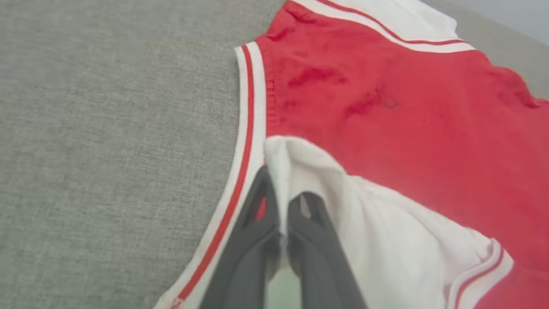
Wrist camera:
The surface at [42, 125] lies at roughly 16.2 cm from the camera.
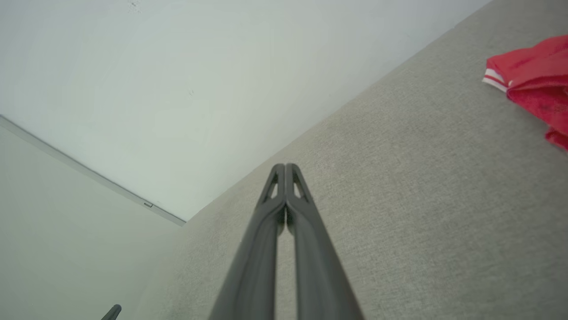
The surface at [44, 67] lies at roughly 62.8 cm from the camera.
